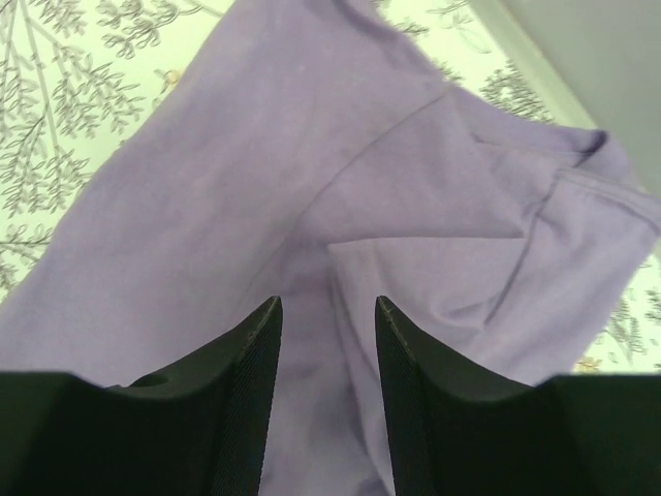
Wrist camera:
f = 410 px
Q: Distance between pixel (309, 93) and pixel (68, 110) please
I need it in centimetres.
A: 11.3
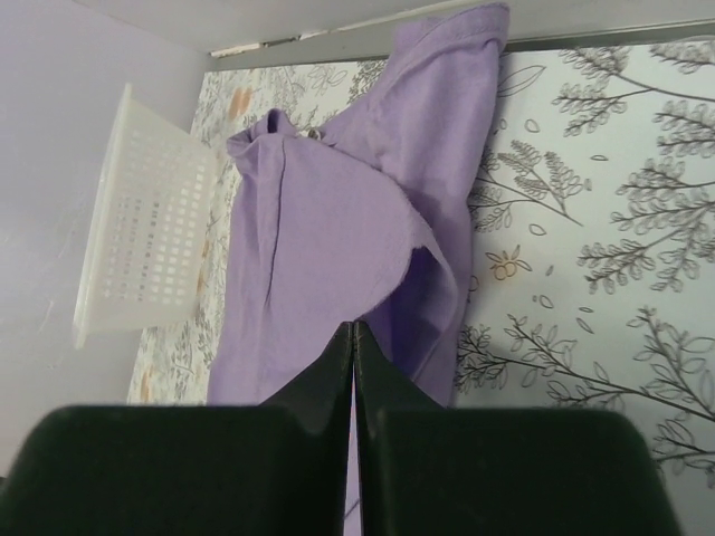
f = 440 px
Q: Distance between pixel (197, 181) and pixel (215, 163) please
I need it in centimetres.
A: 3.5
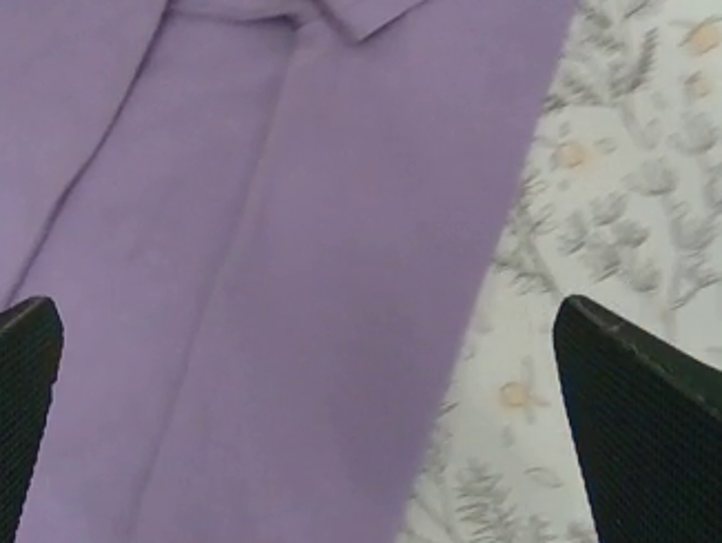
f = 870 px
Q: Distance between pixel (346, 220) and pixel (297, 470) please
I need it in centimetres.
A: 8.9
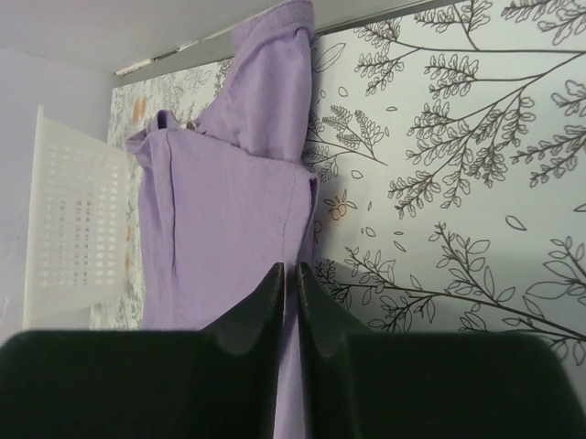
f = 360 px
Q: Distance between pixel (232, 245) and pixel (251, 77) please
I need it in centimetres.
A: 9.1
